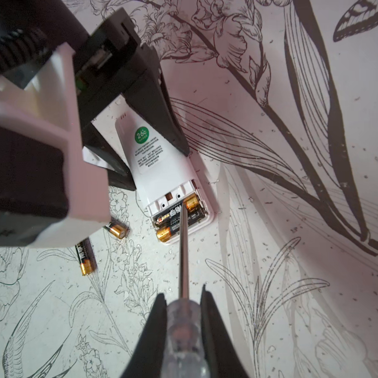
**Question:** State how much farther from the camera the surface at <198, 95> is than the surface at <40, 167>. Answer in cm.
**Answer:** 13.0

**Question:** State how much farther from the camera the surface at <144, 303> is than the surface at <96, 50>. Answer in cm.
**Answer:** 8.2

**Question:** State how much farther from the camera the surface at <19, 310> is than the surface at <289, 179>. Answer in cm.
**Answer:** 9.2

**Question:** What's the z-distance of the surface at <216, 29> from the camera, in cm?
**Answer:** 20.1

**Question:** Tell me the distance between the surface at <96, 50> and the surface at <289, 179>. Answer in cm.
**Answer:** 14.8

